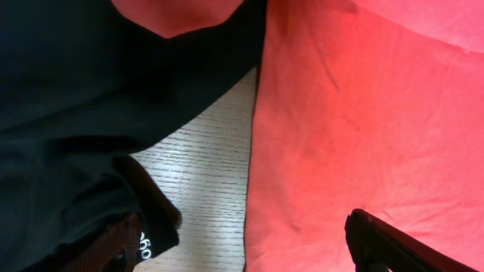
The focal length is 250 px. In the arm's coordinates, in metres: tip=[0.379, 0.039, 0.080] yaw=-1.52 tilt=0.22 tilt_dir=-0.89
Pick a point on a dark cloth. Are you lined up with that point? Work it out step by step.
Dark cloth: at (107, 84)
Where the gripper would land: (220, 143)
Offset right in the image ≈ -0.066 m
Offset up in the image ≈ 0.045 m
Image right, in the arm's axes = (cos(yaw), sin(yaw)) = (cos(-1.52), sin(-1.52)) = (0.051, -0.999)
Image up, in the arm's axes = (-sin(yaw), cos(yaw)) = (0.999, 0.051)
Move = offset right × image right + offset up × image up = -0.066 × (0.051, -0.999) + 0.045 × (0.999, 0.051) = (0.042, 0.068) m
New position = tip + move = (0.379, 0.039) + (0.042, 0.068) = (0.421, 0.107) m
Length of the move = √(0.042² + 0.068²) = 0.080 m
Lined up (within 0.02 m)? 0.080 ≥ 0.02, so no
